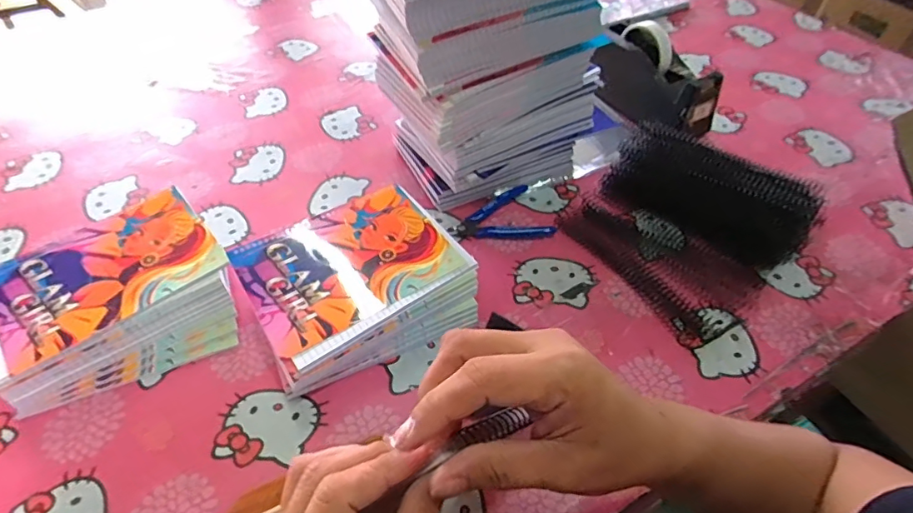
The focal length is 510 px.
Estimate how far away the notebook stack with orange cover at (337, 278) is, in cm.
53.7
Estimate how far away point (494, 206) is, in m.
0.612
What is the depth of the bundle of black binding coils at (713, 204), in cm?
62.5
